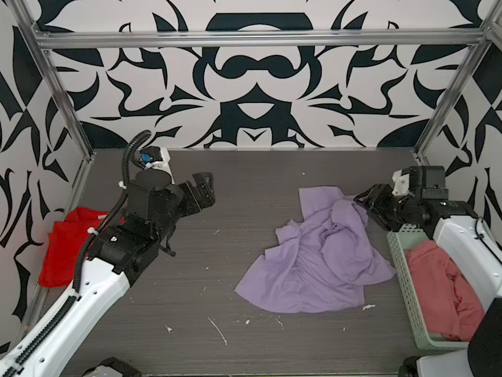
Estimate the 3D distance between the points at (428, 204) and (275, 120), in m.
0.646
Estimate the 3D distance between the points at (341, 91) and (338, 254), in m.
0.513
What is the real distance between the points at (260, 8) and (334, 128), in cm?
49.3
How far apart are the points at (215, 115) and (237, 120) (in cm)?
7.5
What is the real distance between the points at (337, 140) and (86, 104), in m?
0.856
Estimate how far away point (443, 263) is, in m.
0.884
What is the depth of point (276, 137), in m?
1.251
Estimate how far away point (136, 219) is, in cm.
54.7
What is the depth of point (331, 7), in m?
0.909
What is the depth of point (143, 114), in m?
1.155
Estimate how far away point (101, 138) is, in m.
1.244
